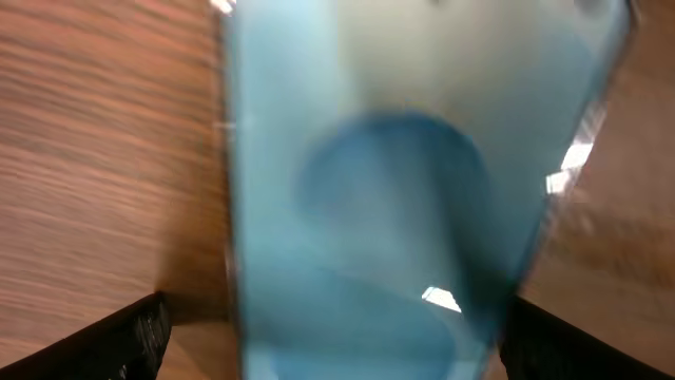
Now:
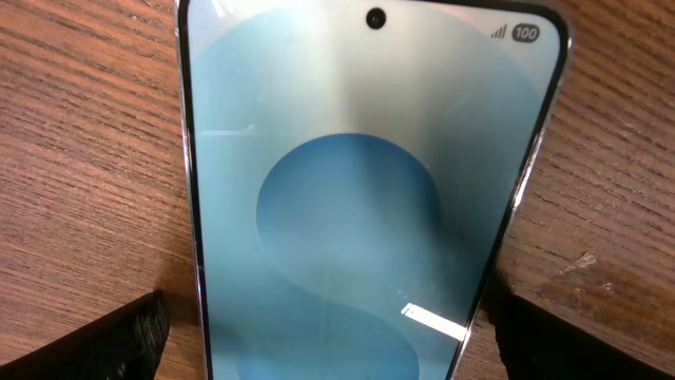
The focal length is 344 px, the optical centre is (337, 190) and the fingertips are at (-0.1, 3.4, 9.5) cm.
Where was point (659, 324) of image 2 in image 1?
[647, 258]
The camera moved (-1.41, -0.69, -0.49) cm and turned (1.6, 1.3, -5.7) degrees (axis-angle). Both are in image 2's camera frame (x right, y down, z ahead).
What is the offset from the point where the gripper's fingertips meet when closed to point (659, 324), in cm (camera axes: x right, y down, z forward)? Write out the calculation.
In image 1: (647, 258)
Lens distortion: small
Corrected for the turn = (647, 258) rotated by (-1.6, -1.3, 5.7) degrees = (627, 296)
Shift in x = 627 - 659 = -32 px
Pixels from centre = 627 - 337 = 290 px
Depth = (focal length * move right - pixels from centre * move ahead) / shift = (344 * (-1.41) - 290 * (-0.49)) / (-32) = (-485.04 - (-142.1)) / (-32) = -342.94 / (-32) = 10.7 cm
Right of the camera: about 10.2 cm
Down from the camera: about 4.2 cm
From the fingertips = (right, down, depth) - fingertips = (10.2, 4.2, 10.7) - (-0.1, 3.4, 9.5) = (10.3, 0.8, 1.2) cm
Would closing now pinch that exact spot? no
